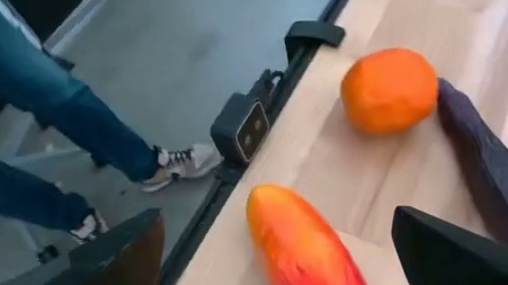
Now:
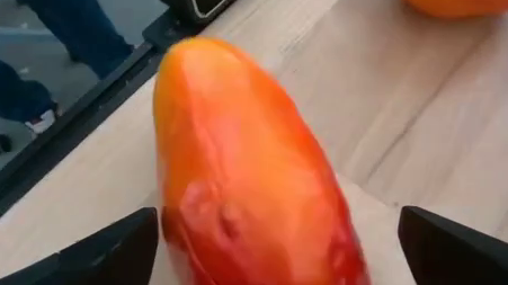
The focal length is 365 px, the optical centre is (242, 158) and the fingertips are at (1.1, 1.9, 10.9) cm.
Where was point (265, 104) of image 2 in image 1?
[302, 213]
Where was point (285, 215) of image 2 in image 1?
[322, 261]
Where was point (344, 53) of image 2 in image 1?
[329, 162]
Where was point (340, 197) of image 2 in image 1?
[345, 249]
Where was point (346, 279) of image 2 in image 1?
out of view
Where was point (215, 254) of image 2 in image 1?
[297, 281]
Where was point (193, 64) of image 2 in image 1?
[264, 199]
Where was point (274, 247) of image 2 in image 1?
[321, 275]
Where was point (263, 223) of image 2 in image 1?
[314, 266]
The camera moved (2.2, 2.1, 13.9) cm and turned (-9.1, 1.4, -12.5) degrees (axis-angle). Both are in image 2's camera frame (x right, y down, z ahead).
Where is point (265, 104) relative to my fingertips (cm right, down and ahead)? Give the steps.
Same point in image 1: (302, 213)
Lens distortion: small
Corrected for the turn = (302, 213) rotated by (9.1, -1.4, 12.5) degrees = (285, 165)
Parallax in y = 165 - 104 = 61 px
Pixels from centre = 165 - 158 = 7 px
Depth = (focal length * move down - pixels from centre * move ahead) / parallax = (365 * 2.1 - 7 * 13.9) / 61 = (766.5 - 97.3) / 61 = 669.2 / 61 = 11.0 cm
Right of the camera = (x - centre x) * depth / focal length = (265 - 242) * 11.0 / 365 = 0.7 cm
Down from the camera = (y - centre y) * depth / focal length = (104 - 158) * 11.0 / 365 = -1.6 cm
From the fingertips = (right, down, depth) - fingertips = (0.7, -1.6, 11.0) - (1.1, 1.9, 10.9) = (-0.4, -3.5, 0.1) cm
Between the fingers? no
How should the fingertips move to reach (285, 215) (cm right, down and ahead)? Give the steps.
Same point in image 1: (322, 261)
Lens distortion: small
Corrected for the turn = (322, 261) rotated by (9.1, -1.4, 12.5) degrees = (293, 214)
Parallax in x = 293 - 285 = 8 px, too small to triangulate
Depth by eye ~ 9.1 cm
Right of the camera = (x - centre x) * depth / focal length = (285 - 242) * 9.1 / 365 = 1.1 cm
Down from the camera = (y - centre y) * depth / focal length = (215 - 158) * 9.1 / 365 = 1.4 cm
From the fingertips = (right, down, depth) - fingertips = (1.1, 1.4, 9.1) - (1.1, 1.9, 10.9) = (0.0, -0.5, -1.8) cm
Between the fingers? maybe
